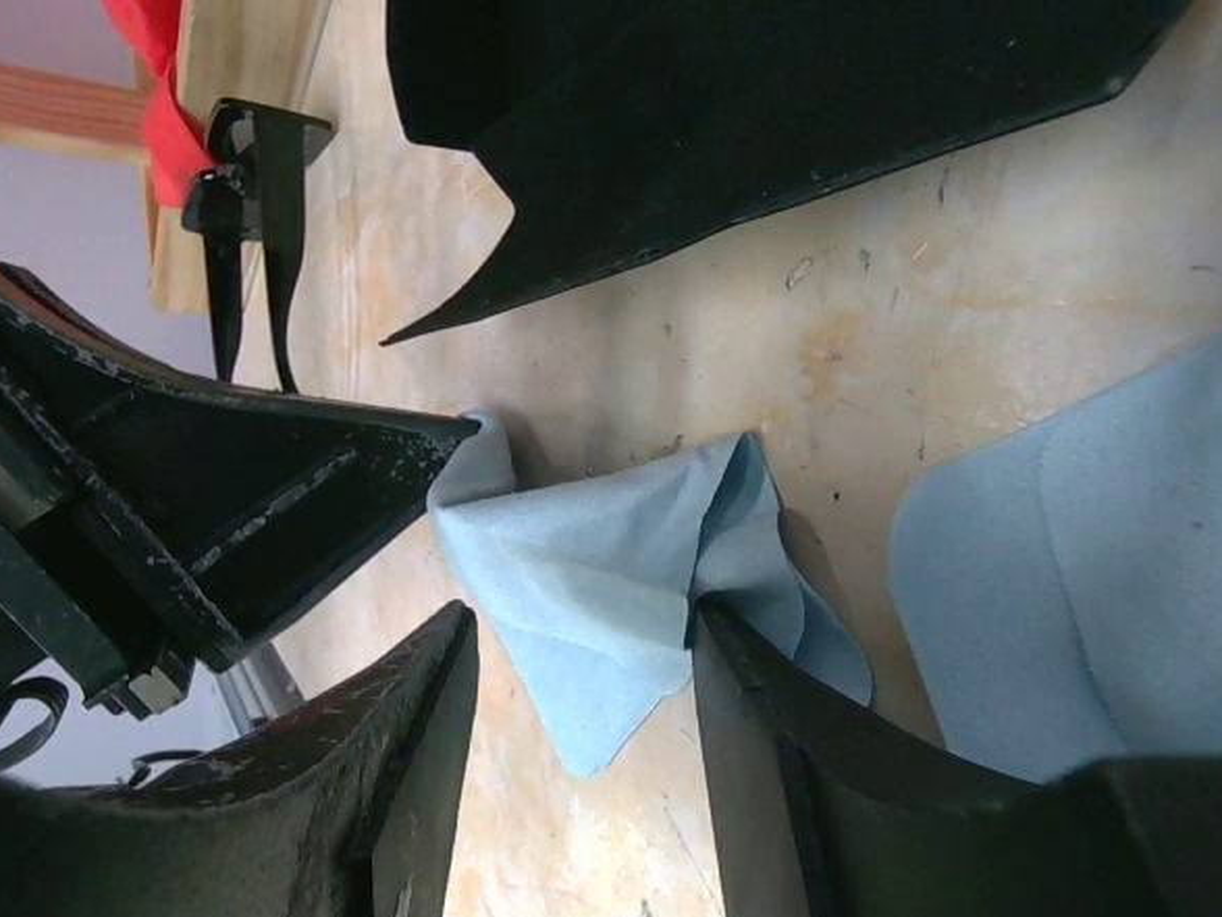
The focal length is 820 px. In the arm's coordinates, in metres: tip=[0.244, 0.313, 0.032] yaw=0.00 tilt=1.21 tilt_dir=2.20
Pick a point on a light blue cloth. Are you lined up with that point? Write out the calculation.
Light blue cloth: at (585, 572)
Spot straight below the gripper: (612, 614)
Error right in the picture: about -0.004 m
Error up in the picture: about 0.007 m
Picture right, in the arm's axes = (cos(yaw), sin(yaw)) = (cos(0.00), sin(0.00)) = (1.000, 0.000)
Picture up, in the arm's axes = (-sin(yaw), cos(yaw)) = (0.000, 1.000)
Move = error right * picture right + error up * picture up = -0.004 * (1.000, 0.000) + 0.007 * (0.000, 1.000) = (-0.004, 0.007) m
New position = tip + move = (0.244, 0.313) + (-0.004, 0.007) = (0.240, 0.320) m
Distance to move = sqrt((-0.004)^2 + 0.007^2) = 0.008 m
Lined up (within 0.02 m)? 0.008 < 0.02, so yes
